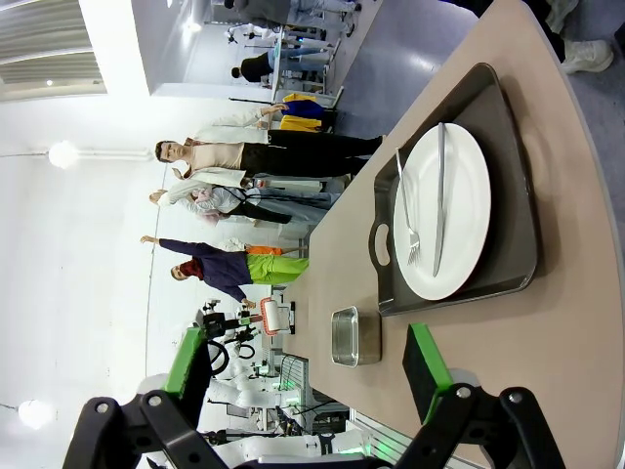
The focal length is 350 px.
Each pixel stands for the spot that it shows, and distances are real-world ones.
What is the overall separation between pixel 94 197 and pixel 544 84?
6.12 metres

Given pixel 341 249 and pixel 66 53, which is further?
pixel 66 53

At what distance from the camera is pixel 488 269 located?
40.3 centimetres

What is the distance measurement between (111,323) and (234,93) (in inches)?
155.22

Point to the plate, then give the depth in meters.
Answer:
(459, 224), 0.449 meters

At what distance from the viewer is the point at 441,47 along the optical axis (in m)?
1.80

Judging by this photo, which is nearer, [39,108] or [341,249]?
[341,249]

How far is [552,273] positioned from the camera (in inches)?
11.87

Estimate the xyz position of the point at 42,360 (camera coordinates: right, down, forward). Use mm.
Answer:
(-4354, 1914, 4261)

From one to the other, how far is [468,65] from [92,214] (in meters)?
5.95

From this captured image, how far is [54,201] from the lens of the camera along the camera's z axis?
15.571ft

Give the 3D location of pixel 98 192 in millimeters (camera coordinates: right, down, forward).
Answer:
(-3552, -788, 5065)

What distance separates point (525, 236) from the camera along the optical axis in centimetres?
34.2

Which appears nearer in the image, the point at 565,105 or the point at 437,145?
the point at 565,105

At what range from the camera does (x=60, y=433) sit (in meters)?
4.09

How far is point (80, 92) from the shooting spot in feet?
12.77

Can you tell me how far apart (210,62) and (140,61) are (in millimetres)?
1339

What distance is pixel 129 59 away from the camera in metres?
3.33
